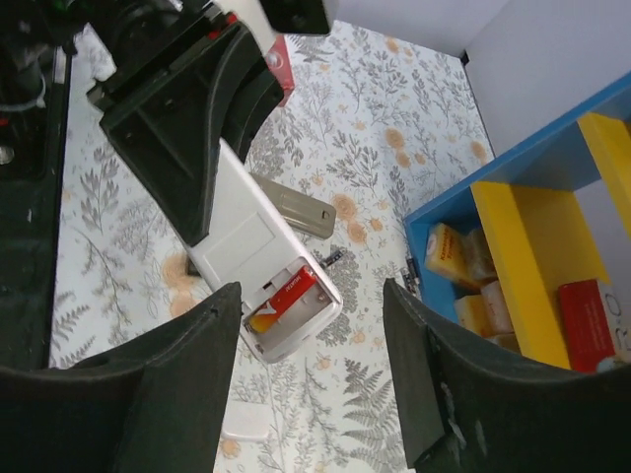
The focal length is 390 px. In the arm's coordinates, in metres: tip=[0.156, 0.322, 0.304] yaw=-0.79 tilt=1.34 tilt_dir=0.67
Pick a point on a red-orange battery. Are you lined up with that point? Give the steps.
Red-orange battery: pixel (306, 278)
Spot straight below the gripper: (265, 322)
Gap right in the image ≈ 0.013 m
Gap up in the image ≈ 0.019 m
Image right, in the arm's axes = (cos(yaw), sin(yaw)) = (cos(-0.79), sin(-0.79)) = (0.704, -0.710)
Image up, in the arm's axes = (-sin(yaw), cos(yaw)) = (0.710, 0.704)
Move = gap right × image right + gap up × image up = 0.013 × (0.704, -0.710) + 0.019 × (0.710, 0.704) = (0.023, 0.004) m
Target = tip + move = (0.156, 0.322) + (0.023, 0.004) = (0.179, 0.326) m
Distance to move = √(0.023² + 0.004²) = 0.023 m
Lined up (within 0.02 m)? 0.023 ≥ 0.02, so no
